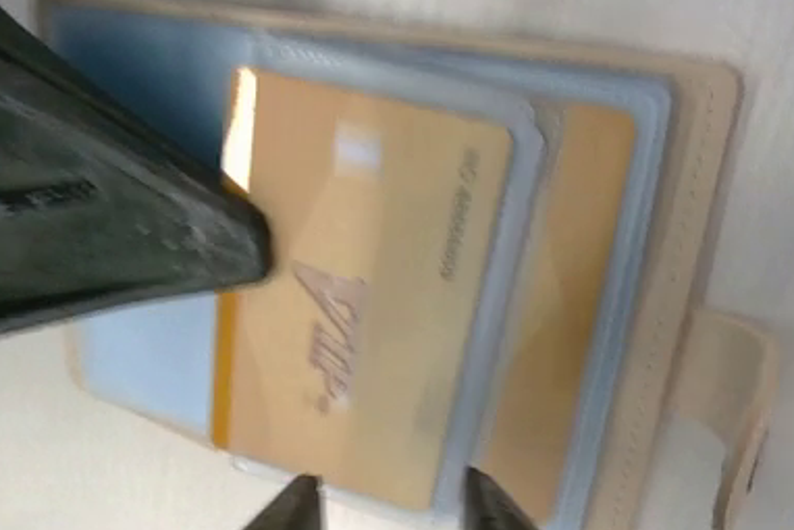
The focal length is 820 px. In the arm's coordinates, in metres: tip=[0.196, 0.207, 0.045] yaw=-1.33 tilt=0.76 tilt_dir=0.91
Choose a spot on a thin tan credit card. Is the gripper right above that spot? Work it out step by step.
Thin tan credit card: pixel (379, 190)
Spot straight below the gripper: (460, 445)
Gap right in the picture ≈ -0.015 m
Gap up in the picture ≈ 0.052 m
Picture right, in the arm's axes = (cos(yaw), sin(yaw)) = (cos(-1.33), sin(-1.33)) = (0.238, -0.971)
Picture up, in the arm's axes = (-sin(yaw), cos(yaw)) = (0.971, 0.238)
Move = gap right × picture right + gap up × picture up = -0.015 × (0.238, -0.971) + 0.052 × (0.971, 0.238) = (0.047, 0.027) m
New position = tip + move = (0.196, 0.207) + (0.047, 0.027) = (0.243, 0.234) m
Distance to move = √(0.047² + 0.027²) = 0.054 m
Lined up (within 0.02 m)? 0.054 ≥ 0.02, so no
